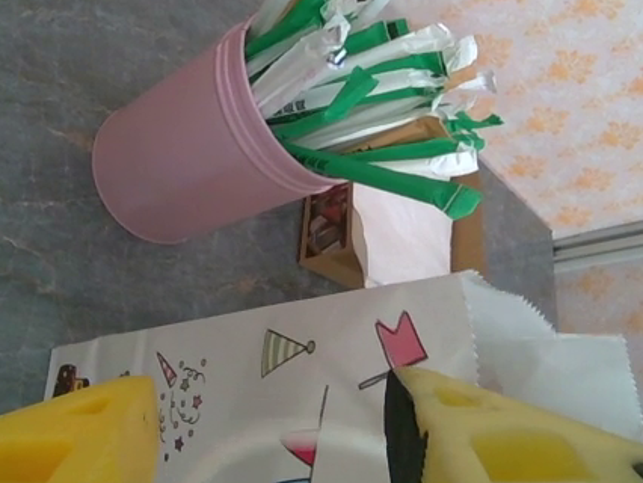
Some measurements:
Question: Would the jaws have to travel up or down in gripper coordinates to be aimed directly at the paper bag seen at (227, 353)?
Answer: down

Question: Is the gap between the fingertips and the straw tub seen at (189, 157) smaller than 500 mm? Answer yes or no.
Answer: yes

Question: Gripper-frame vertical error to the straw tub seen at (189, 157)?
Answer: down 62 mm

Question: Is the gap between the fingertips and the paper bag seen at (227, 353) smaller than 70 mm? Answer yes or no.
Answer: no

